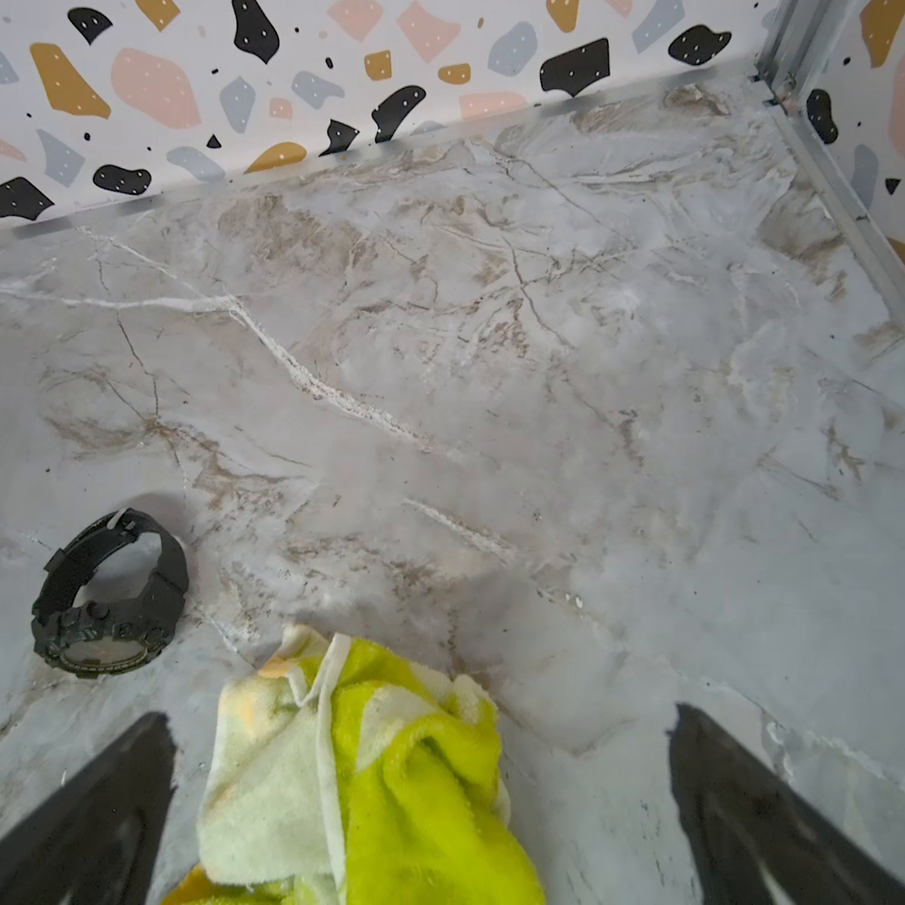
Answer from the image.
- Which horizontal way, in image terms, does the black watch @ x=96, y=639 need to be moved to align with the gripper?
- Right.
- If the robot picked up the cloth @ x=357, y=805, which horizontal direction would it need to carry it to reach the black watch?
- Left.
- As seen in the frame, should the black watch be carried up or down to reach the cloth @ x=357, y=805?
- Down.
